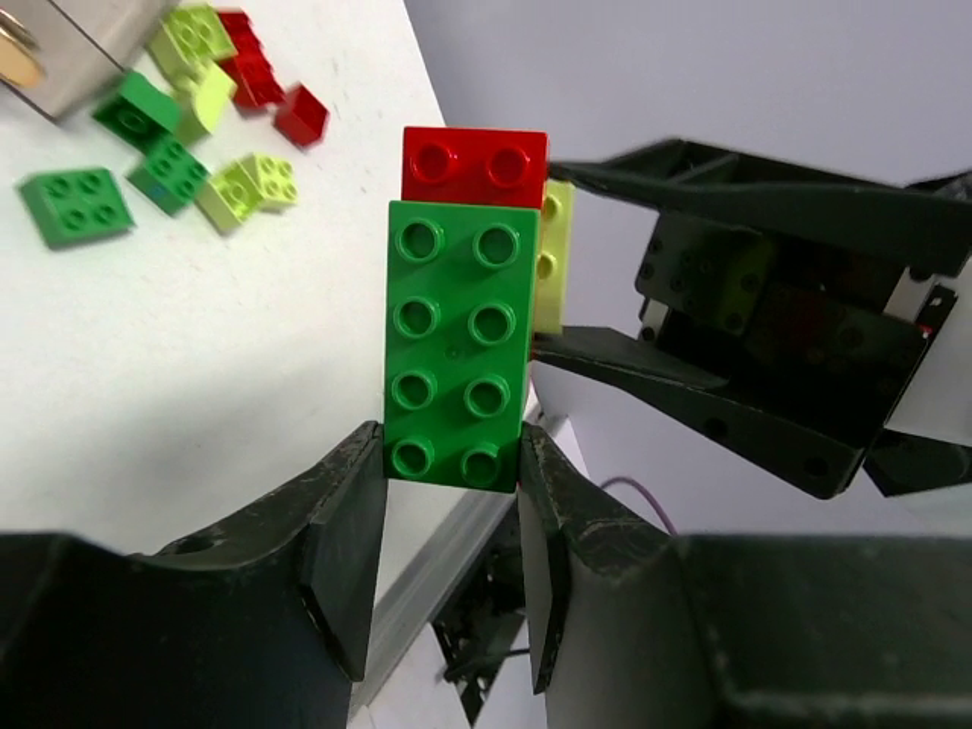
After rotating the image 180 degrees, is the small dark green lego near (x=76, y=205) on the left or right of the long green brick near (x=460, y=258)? right
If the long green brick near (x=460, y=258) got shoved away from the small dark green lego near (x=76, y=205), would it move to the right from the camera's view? yes
